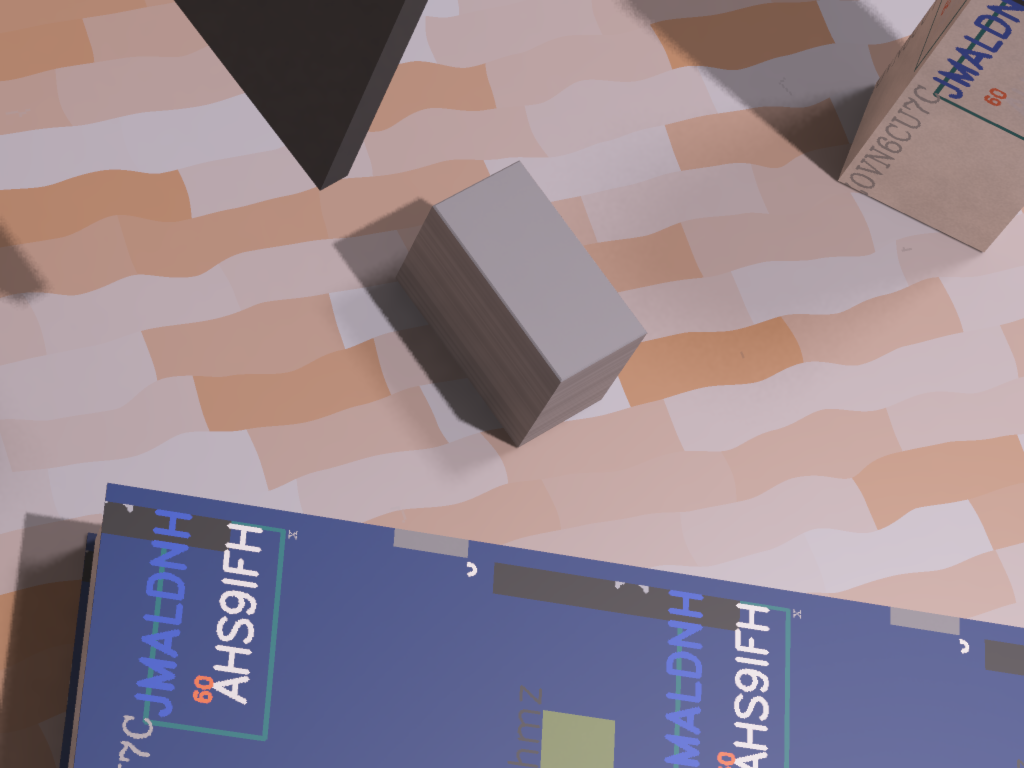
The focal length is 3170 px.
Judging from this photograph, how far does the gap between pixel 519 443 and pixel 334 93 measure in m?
0.162

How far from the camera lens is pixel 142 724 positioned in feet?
2.398

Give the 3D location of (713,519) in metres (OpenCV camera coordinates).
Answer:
(0.053, 0.036, 0.832)

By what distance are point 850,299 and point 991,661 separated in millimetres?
122

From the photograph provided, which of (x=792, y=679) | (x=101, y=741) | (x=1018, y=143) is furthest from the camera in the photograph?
(x=1018, y=143)

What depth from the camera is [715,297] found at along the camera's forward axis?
0.861 m

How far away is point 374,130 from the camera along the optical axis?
85.5 cm

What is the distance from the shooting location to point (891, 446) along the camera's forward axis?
0.856m

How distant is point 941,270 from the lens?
88.6cm

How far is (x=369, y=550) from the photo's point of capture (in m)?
0.766

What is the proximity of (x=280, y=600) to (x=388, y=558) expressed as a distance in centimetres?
3.0

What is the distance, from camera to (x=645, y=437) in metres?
0.837

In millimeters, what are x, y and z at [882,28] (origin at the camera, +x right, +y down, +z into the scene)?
(107, -103, 917)

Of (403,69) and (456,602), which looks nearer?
(456,602)

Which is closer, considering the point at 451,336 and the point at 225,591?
the point at 225,591

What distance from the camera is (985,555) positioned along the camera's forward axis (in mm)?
849

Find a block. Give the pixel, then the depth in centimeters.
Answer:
(519, 303), 79.6 centimeters

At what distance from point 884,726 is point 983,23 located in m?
0.182
